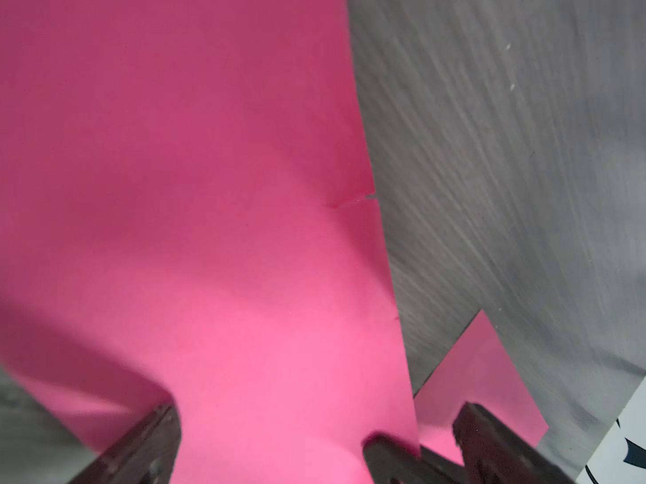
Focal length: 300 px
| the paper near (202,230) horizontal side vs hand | Left |
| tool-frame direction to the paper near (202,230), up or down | Up |
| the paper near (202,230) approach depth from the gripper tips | 12 mm |
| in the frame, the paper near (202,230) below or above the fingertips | Above |
